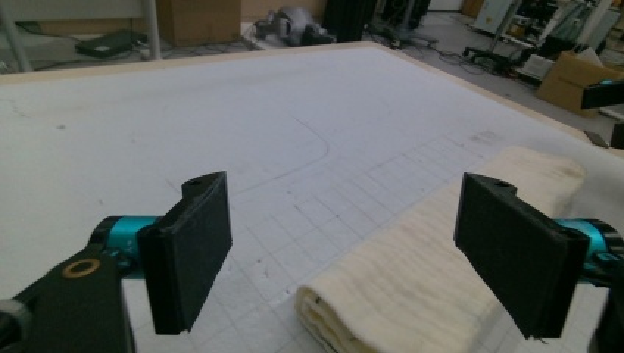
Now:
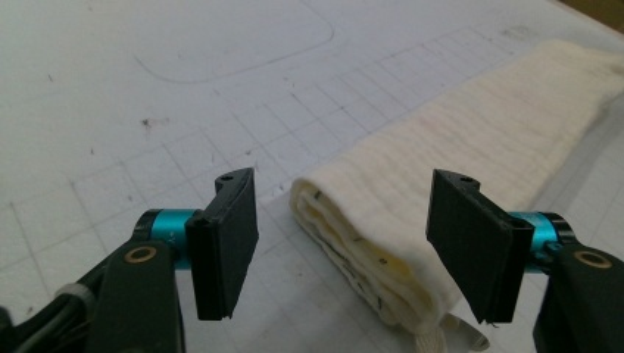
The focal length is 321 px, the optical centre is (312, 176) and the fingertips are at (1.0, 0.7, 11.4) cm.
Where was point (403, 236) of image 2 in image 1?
[390, 335]
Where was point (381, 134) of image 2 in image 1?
[370, 241]
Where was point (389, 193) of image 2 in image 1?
[378, 295]
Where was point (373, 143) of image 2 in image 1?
[363, 250]
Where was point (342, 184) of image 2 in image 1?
[337, 290]
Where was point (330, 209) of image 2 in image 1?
[328, 312]
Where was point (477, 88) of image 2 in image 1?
[449, 194]
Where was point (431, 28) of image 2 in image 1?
[411, 139]
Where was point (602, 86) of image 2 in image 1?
[558, 186]
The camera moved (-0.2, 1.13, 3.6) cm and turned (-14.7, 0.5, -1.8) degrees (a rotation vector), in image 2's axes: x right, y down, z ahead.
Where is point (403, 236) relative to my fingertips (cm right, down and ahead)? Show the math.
Match in image 1: (390, 335)
Lens distortion: small
Without the rotation = (390, 335) rotated by (14.7, -0.5, 1.8) degrees = (377, 244)
Parallax in x = 377 − 403 = -26 px
Pixels from centre = 377 − 312 = 65 px
Depth = (focal length × move right − pixels from centre × move ahead) ÷ parallax = (321 × (-0.2) − 65 × 3.6) ÷ (-26) = (-64.2 − 234) ÷ (-26) = -298.2 ÷ (-26) = 11.5 cm
Right of the camera = (x − centre x) × depth ÷ focal length = (403 − 312) × 11.5 ÷ 321 = 3.3 cm
Down from the camera = (y − centre y) × depth ÷ focal length = (236 − 176) × 11.5 ÷ 321 = 2.1 cm
From the fingertips = (right, down, depth) − fingertips = (3.3, 2.1, 11.5) − (1.0, 0.7, 11.4) = (2.3, 1.4, 0.1) cm
Between the fingers? maybe
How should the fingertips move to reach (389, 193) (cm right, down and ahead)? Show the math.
Match in image 1: (378, 295)
Lens distortion: small
Without the rotation = (378, 295) rotated by (14.7, -0.5, 1.8) degrees = (369, 209)
Parallax in x = 369 − 389 = -20 px
Pixels from centre = 369 − 312 = 57 px
Depth = (focal length × move right − pixels from centre × move ahead) ÷ parallax = (321 × (-0.2) − 57 × 3.6) ÷ (-20) = (-64.2 − 205.2) ÷ (-20) = -269.4 ÷ (-20) = 13.5 cm
Right of the camera = (x − centre x) × depth ÷ focal length = (389 − 312) × 13.5 ÷ 321 = 3.2 cm
Down from the camera = (y − centre y) × depth ÷ focal length = (193 − 176) × 13.5 ÷ 321 = 0.7 cm
From the fingertips = (right, down, depth) − fingertips = (3.2, 0.7, 13.5) − (1.0, 0.7, 11.4) = (2.2, 0.0, 2.1) cm
Between the fingers? no
